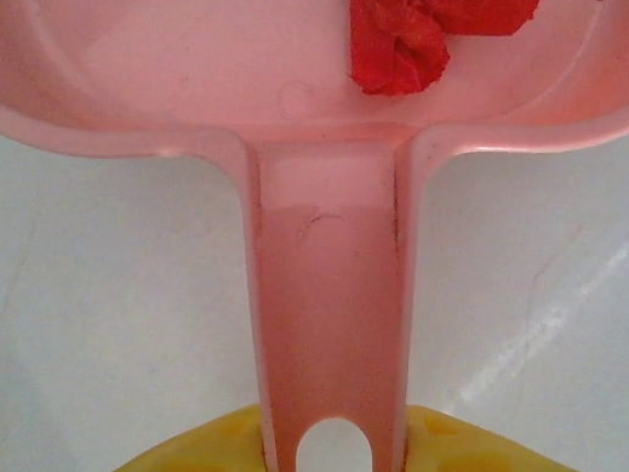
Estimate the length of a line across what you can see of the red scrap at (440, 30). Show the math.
Actual span ≈ 3.2 cm
Edges: (350, 30), (516, 30)
Apparent span = 516 - 350 = 166 px
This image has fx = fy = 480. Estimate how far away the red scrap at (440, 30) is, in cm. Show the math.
Distance from the camera = focal length * actual span / apparent span = 480 * 3.2 / 166 = 9.3 cm
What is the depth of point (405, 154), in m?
0.069
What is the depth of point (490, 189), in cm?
13.2
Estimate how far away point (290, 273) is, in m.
0.075
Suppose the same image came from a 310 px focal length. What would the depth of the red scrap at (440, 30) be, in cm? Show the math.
Distance from the camera = focal length * actual span / apparent span = 310 * 3.2 / 166 = 6.0 cm
